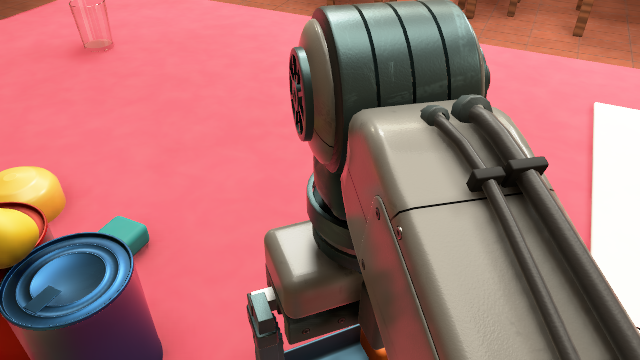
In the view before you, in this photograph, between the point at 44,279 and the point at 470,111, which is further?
the point at 44,279

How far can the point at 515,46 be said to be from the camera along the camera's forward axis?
121.78 inches

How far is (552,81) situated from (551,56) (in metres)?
0.132

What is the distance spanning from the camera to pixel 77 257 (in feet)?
1.357

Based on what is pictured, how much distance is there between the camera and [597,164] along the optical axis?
2.397ft

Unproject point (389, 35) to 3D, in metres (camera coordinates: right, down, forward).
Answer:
(0.026, -0.054, 0.183)

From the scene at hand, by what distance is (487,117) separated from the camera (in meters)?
0.155

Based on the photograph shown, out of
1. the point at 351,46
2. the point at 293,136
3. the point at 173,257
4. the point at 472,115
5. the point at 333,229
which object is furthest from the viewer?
the point at 293,136

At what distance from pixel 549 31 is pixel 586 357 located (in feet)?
12.056

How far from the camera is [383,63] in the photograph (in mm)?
180

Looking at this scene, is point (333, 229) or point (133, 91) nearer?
point (333, 229)

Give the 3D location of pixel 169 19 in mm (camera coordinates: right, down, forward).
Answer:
(-386, -411, 1250)

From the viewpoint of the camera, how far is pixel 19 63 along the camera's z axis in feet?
3.381

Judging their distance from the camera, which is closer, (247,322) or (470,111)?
(470,111)

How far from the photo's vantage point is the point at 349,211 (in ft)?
0.640

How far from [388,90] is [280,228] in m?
0.118

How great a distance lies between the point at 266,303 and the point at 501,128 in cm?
17.4

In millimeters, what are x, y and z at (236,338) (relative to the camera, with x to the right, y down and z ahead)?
(-85, 161, 497)

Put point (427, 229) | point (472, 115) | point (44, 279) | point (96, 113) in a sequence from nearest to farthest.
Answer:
1. point (427, 229)
2. point (472, 115)
3. point (44, 279)
4. point (96, 113)

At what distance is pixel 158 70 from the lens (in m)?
1.006

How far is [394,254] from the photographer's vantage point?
5.67 inches

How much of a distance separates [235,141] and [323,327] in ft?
1.844

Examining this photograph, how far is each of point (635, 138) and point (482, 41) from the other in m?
2.568
